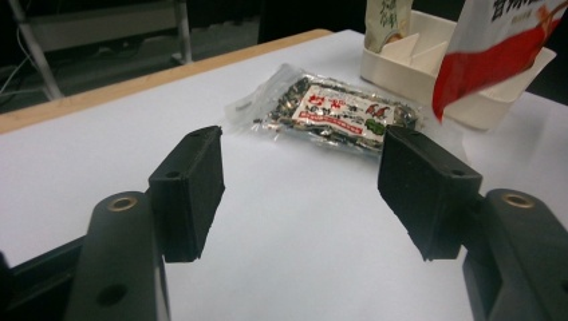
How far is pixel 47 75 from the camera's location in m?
1.371

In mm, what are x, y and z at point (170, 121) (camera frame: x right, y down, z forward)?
(-135, -48, 346)

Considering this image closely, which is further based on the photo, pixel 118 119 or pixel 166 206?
pixel 118 119

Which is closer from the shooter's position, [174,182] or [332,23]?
[174,182]

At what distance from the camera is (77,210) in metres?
0.239

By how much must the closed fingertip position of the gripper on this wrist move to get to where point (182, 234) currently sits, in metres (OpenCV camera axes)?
(-0.032, 0.024, -0.030)

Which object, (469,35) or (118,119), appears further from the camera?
(118,119)

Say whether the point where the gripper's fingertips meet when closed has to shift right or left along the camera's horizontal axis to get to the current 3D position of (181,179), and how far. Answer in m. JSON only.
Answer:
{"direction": "left", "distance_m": 0.030}

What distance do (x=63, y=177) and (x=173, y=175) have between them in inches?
10.07

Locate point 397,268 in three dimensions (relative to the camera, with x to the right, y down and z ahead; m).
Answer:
(0.091, 0.086, 0.232)

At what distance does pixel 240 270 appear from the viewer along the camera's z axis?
215mm

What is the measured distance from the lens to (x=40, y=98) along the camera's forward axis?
4.876 ft

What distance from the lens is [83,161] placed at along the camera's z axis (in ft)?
0.924

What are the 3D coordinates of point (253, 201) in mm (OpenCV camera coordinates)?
(-28, 37, 268)

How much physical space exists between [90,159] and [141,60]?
6.289 ft

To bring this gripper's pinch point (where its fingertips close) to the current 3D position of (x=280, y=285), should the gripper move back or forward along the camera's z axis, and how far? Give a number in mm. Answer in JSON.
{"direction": "forward", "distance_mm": 103}

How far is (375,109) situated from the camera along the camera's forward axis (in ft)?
1.284

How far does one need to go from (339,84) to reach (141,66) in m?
1.815

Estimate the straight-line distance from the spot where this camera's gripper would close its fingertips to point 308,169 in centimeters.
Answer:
20.2

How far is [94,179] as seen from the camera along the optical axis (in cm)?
26.6

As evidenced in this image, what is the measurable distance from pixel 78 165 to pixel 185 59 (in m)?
1.797

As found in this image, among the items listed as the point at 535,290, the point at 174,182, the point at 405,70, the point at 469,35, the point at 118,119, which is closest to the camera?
the point at 535,290

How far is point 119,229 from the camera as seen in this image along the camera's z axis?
0.209 ft

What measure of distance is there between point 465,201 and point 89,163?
1.027 feet

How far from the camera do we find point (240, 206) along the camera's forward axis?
261mm

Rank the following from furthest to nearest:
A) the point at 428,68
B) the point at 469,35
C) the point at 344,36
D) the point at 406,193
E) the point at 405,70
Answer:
the point at 344,36, the point at 428,68, the point at 405,70, the point at 469,35, the point at 406,193

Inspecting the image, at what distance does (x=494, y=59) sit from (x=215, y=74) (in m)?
0.353
